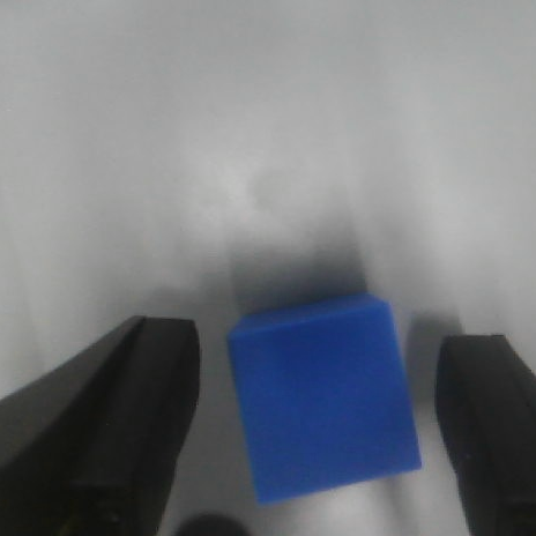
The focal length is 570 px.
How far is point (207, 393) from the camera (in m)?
0.156
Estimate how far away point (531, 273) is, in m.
0.162
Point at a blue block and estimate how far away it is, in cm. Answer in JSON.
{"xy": [326, 414], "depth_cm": 11.9}
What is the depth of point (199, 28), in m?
0.160
